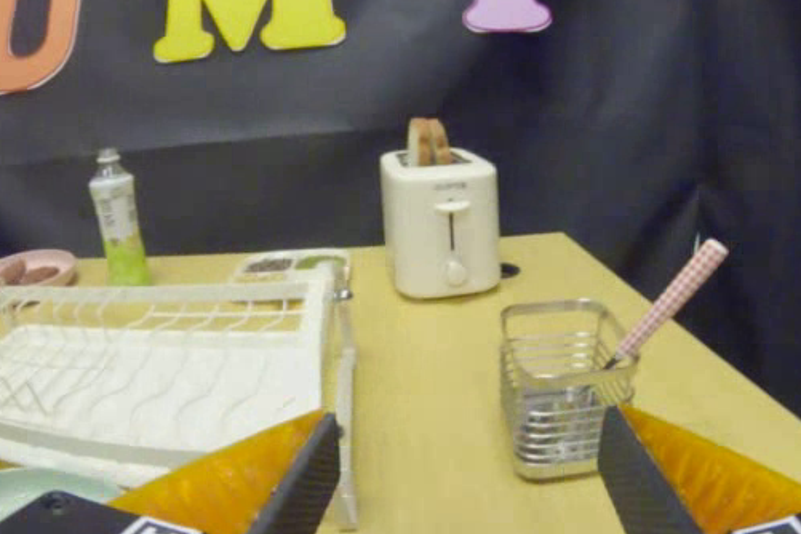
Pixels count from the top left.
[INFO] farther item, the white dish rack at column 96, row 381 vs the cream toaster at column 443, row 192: the cream toaster
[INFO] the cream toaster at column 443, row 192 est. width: 12.7 centimeters
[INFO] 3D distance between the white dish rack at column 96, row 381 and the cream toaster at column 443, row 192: 41.7 centimeters
